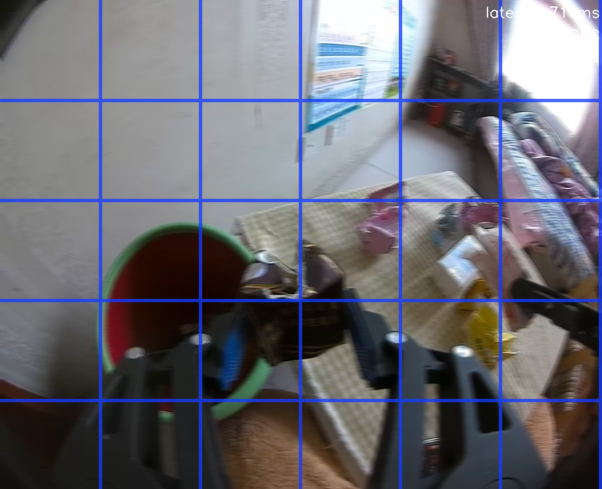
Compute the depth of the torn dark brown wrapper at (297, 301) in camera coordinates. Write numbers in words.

ten centimetres

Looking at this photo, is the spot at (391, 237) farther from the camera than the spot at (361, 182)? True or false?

false

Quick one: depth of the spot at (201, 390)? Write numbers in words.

five centimetres

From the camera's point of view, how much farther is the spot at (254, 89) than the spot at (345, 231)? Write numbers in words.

six centimetres

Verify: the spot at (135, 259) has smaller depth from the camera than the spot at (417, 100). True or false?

true

